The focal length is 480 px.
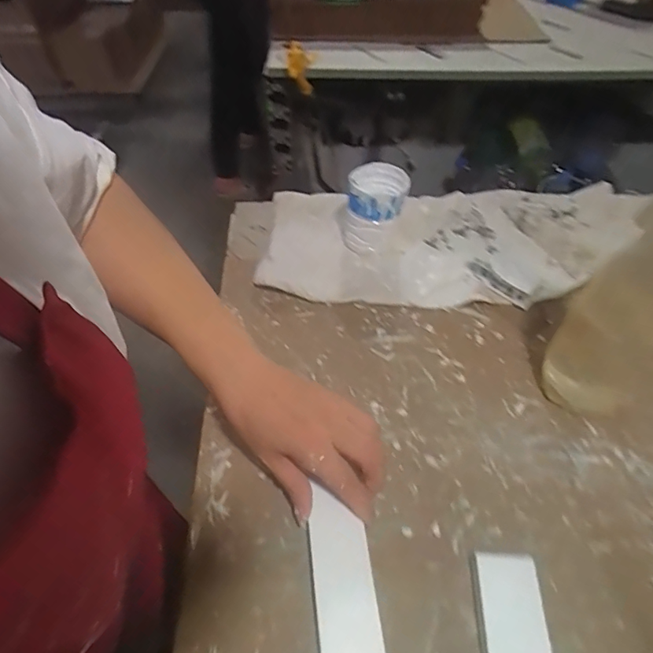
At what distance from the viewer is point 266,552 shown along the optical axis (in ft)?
1.146

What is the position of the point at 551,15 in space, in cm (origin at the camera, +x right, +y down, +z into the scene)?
(62.3, -86.0, 132.0)

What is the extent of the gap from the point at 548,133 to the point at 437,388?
3.588 feet

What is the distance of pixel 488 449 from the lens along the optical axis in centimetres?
40.5

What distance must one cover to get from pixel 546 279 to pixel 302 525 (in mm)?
372

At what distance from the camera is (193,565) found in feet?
1.120

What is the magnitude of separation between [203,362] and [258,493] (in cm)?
11.6

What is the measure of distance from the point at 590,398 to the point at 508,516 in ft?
0.451

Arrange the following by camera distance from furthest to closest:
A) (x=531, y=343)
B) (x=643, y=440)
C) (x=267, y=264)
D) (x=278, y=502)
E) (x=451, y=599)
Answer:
(x=267, y=264) > (x=531, y=343) > (x=643, y=440) > (x=278, y=502) > (x=451, y=599)

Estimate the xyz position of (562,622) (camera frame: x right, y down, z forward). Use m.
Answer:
(0.160, 0.201, 0.323)

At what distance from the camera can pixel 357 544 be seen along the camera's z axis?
33.9 cm

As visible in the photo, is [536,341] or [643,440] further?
[536,341]

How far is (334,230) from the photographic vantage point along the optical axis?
61.0 cm

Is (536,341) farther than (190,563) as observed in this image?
Yes

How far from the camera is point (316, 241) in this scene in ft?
1.924

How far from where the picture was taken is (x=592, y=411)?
0.425 m

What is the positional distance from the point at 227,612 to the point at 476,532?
0.188 metres

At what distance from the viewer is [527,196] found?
643mm

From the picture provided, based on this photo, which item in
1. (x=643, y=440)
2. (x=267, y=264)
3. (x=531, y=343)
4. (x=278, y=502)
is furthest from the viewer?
(x=267, y=264)

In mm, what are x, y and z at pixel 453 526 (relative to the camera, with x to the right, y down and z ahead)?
(97, 153, 365)

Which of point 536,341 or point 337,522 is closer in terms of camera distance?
point 337,522

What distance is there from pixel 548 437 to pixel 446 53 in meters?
1.006

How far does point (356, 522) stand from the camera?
35.0 centimetres
